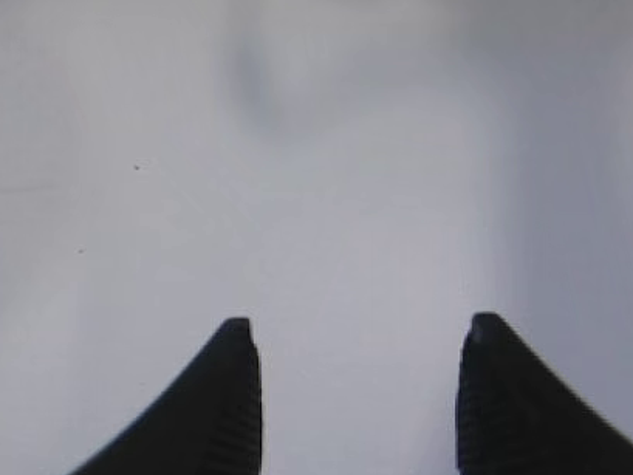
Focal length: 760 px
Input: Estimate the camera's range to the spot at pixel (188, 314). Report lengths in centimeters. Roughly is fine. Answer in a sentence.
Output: Along the camera's viewing axis, the spot at pixel (188, 314) is 32 centimeters out.
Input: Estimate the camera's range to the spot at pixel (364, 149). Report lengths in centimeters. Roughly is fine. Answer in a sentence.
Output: Along the camera's viewing axis, the spot at pixel (364, 149) is 29 centimeters out.
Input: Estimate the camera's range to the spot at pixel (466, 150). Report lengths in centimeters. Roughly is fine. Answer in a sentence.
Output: Along the camera's viewing axis, the spot at pixel (466, 150) is 29 centimeters out.
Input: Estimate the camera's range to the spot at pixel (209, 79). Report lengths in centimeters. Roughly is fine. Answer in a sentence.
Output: Along the camera's viewing axis, the spot at pixel (209, 79) is 29 centimeters out.
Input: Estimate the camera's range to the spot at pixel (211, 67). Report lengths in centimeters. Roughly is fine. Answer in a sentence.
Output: Along the camera's viewing axis, the spot at pixel (211, 67) is 29 centimeters out.
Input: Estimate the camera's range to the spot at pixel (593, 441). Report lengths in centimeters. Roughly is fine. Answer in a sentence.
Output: Along the camera's viewing axis, the spot at pixel (593, 441) is 8 centimeters out.
